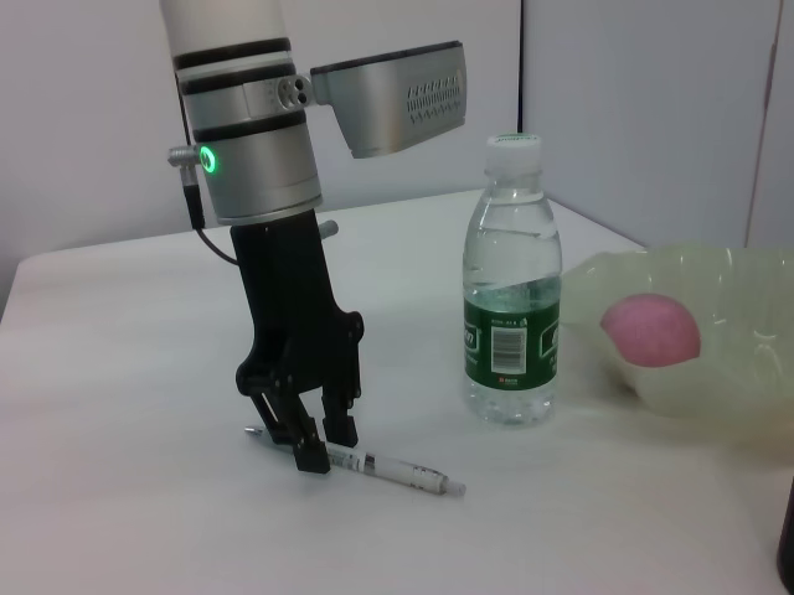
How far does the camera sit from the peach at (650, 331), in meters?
Roughly 0.486 m.

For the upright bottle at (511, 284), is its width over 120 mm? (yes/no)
No.

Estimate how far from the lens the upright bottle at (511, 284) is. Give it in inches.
I'd estimate 17.3 in.

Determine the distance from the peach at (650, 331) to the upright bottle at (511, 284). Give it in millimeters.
Best guess: 111 mm.

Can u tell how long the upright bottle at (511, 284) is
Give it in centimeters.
Maybe 18.2 cm.

